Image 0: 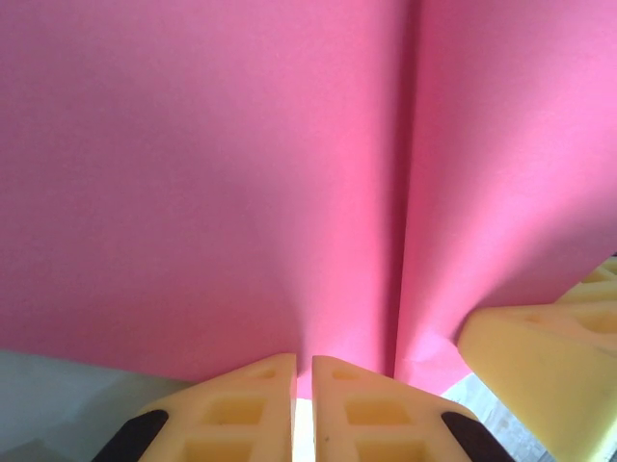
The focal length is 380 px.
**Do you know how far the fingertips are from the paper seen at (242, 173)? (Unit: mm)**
54

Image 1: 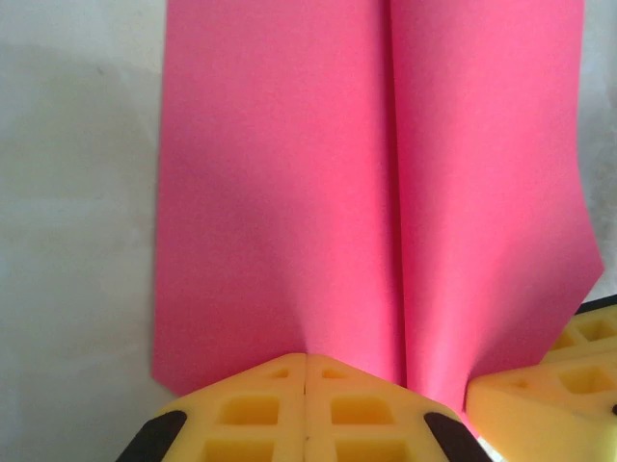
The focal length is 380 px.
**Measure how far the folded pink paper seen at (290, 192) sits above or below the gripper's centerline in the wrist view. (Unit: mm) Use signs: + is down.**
-44

